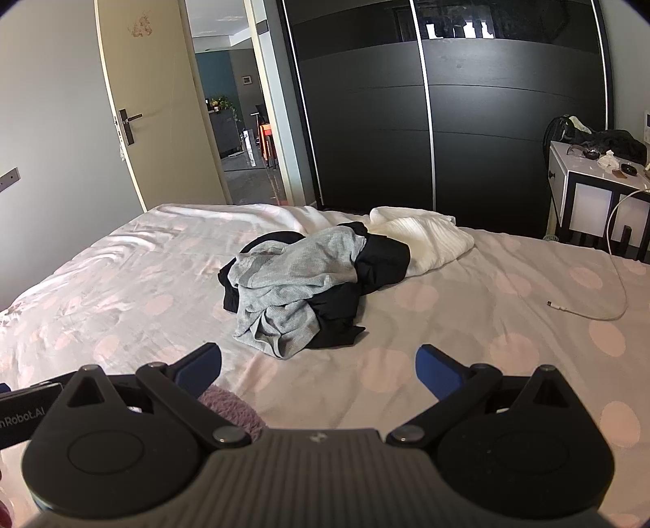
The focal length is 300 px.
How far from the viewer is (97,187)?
1530 mm

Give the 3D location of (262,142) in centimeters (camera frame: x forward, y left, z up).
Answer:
(342.9, 70.5, 159.5)

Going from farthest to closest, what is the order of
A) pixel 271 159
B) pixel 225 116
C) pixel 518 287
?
pixel 225 116 > pixel 271 159 > pixel 518 287

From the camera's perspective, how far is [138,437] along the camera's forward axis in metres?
0.05

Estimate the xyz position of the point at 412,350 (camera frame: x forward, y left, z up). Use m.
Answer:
(0.378, -0.120, -0.101)

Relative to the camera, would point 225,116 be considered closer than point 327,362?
No

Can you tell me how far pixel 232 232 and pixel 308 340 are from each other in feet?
1.62

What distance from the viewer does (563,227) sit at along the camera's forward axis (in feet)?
1.84

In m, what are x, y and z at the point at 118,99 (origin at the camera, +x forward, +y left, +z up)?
(1.374, 1.277, 1.105)

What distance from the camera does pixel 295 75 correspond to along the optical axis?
60.58 inches

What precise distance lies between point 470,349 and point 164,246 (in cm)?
82.3

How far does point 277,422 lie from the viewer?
32.1cm

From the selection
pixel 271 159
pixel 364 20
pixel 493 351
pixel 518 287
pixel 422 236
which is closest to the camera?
pixel 493 351

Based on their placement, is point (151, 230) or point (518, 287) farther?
point (151, 230)

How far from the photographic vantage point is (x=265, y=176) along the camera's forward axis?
142.77 inches

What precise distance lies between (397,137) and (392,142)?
4.2 centimetres

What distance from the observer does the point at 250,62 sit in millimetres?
5077

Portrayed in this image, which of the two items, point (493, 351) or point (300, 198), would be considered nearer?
point (493, 351)

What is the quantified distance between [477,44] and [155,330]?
61.01 inches

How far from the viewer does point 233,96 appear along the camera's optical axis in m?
5.05

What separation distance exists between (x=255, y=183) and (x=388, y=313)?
3389 mm

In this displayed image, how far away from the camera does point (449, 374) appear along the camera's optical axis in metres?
0.09

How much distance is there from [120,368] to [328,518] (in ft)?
1.78
